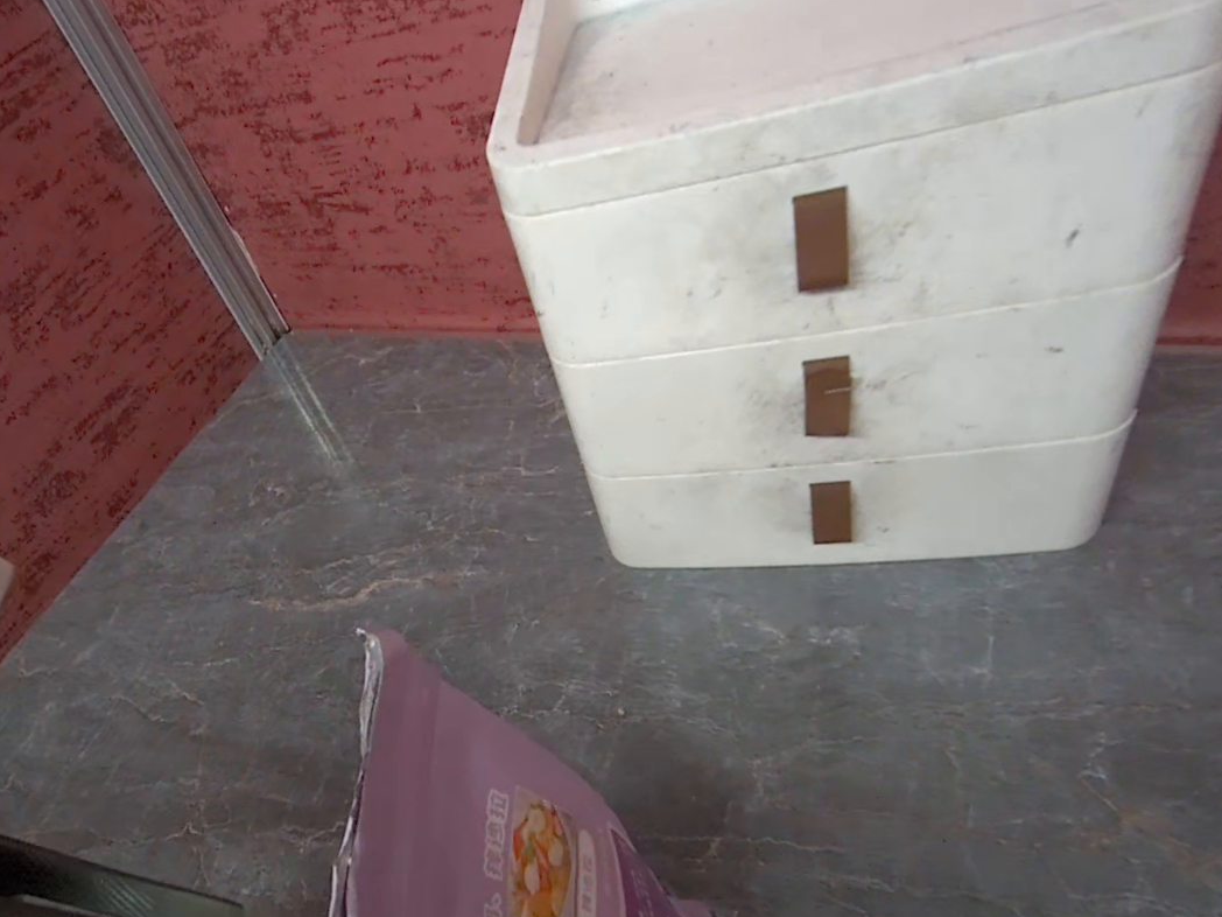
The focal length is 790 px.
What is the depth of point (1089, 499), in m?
0.40
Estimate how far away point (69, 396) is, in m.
0.74
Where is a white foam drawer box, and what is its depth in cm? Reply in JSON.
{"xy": [859, 102], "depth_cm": 28.4}
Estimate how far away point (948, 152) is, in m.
0.29
